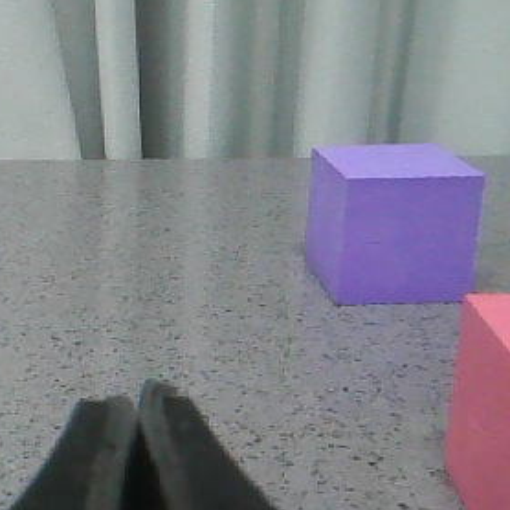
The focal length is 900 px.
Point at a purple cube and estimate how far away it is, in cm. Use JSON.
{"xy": [393, 224], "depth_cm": 39.3}
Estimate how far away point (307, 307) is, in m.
0.403
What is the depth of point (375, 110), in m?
0.677
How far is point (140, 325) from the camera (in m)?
0.388
